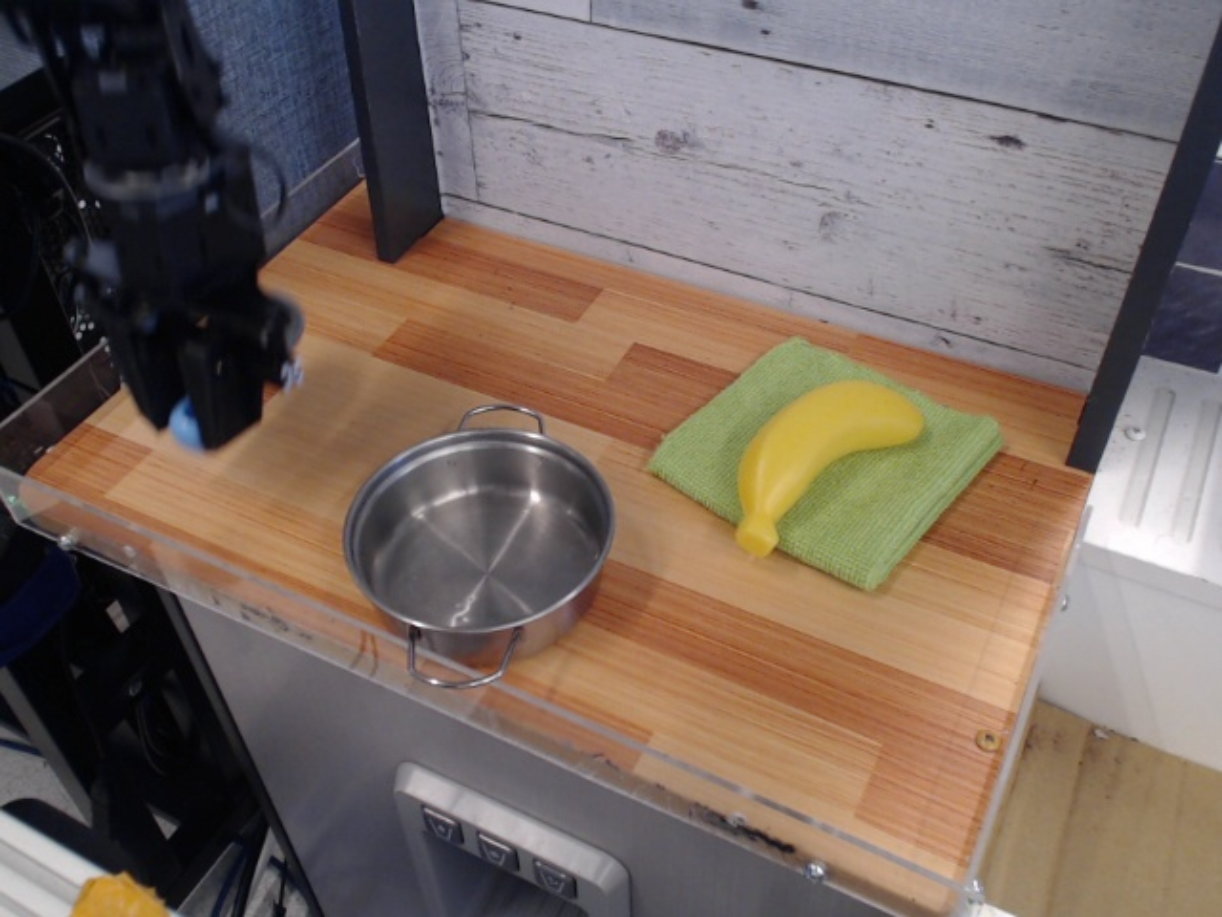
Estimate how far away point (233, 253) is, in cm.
42.4
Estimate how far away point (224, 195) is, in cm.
41.1
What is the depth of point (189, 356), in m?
0.42
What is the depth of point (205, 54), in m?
0.39
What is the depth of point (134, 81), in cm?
36.5
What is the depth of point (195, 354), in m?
0.41
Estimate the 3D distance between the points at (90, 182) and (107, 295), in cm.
7.3
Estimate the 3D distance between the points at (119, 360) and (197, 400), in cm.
3.8
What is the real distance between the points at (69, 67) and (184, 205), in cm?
5.4
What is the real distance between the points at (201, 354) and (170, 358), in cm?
4.6
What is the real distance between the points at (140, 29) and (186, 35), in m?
0.03
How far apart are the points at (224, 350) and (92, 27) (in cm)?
11.6
